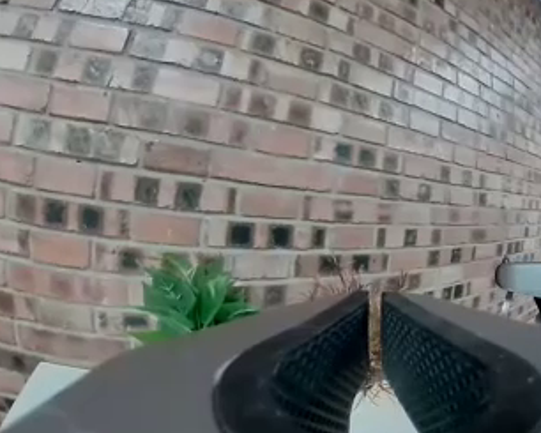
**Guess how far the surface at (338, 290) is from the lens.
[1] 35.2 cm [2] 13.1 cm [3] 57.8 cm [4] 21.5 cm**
3

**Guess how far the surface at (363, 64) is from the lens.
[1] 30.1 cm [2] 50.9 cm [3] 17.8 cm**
2

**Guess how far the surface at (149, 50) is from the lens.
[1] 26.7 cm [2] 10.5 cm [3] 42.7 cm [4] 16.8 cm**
3

